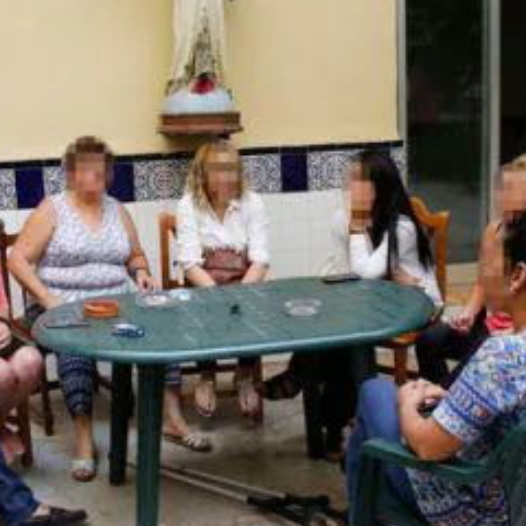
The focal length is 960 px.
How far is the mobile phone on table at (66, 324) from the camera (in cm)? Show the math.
Edge pixels: (42, 324), (90, 323)
Physical size ≈ 13.8 cm
Size in pixels = √((90 - 42)² + (324 - 323)²) = 48 px
Depth = focal length × physical size / size in pixels = 960 × 13.8 / 48 = 276.0 cm
